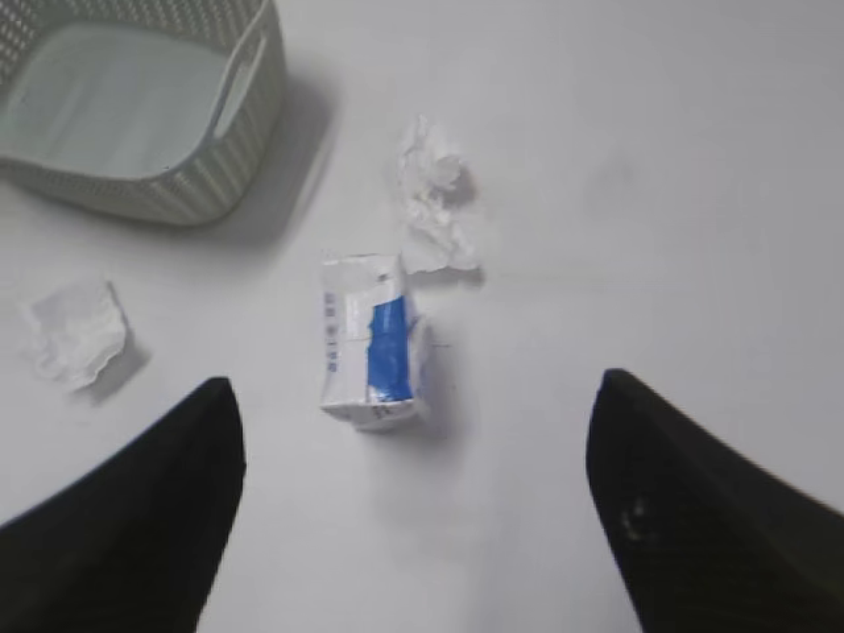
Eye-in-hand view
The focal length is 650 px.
Determine whether the basket at (198, 186) lies to the right or left of the gripper in image coordinates.
(a) right (b) left
Answer: b
The milk at (371, 344) is fixed in place; which horizontal direction should the basket at (198, 186) be shifted to reach it?
(a) right (b) left
Answer: a
Say whether the milk at (371, 344) appears up or down from the basket at (198, 186) in the image.
(a) down (b) up
Answer: a
